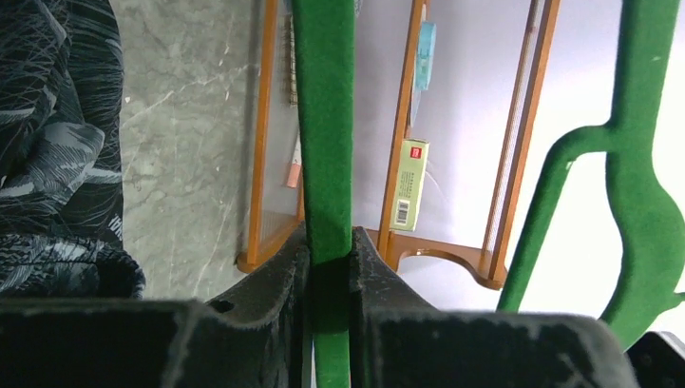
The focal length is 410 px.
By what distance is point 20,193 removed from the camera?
0.166 meters

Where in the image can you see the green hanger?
(324, 96)

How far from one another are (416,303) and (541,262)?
642 mm

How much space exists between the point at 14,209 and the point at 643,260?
23.4 centimetres

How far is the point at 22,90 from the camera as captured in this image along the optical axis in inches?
5.59

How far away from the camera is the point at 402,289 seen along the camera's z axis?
0.088 metres

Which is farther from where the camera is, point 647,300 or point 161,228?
point 161,228

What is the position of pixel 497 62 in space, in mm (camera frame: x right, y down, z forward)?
(245, -208, 635)

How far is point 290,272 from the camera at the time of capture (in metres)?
0.097

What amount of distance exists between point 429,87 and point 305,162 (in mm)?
602

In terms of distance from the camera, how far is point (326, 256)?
0.356 feet

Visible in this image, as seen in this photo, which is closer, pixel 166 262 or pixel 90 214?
pixel 90 214

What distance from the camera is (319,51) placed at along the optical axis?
0.265 ft

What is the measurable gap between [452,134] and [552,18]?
0.265 metres

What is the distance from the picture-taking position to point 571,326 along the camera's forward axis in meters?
0.035

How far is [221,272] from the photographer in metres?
0.428

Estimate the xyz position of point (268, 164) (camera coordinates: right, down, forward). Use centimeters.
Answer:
(-8.5, -3.4, 47.4)

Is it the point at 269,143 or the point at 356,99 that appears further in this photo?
the point at 356,99
